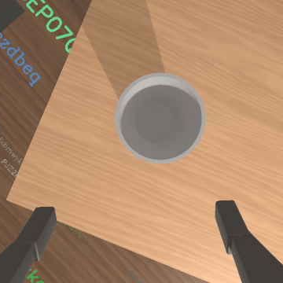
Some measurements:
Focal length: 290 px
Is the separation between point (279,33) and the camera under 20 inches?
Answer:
Yes
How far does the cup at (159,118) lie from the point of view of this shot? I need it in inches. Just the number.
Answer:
12.4
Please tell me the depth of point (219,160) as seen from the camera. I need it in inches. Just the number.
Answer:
12.6
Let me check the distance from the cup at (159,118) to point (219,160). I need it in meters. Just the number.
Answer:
0.082
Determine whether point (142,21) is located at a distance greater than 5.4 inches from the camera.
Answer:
Yes
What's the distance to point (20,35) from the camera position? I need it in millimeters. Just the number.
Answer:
318
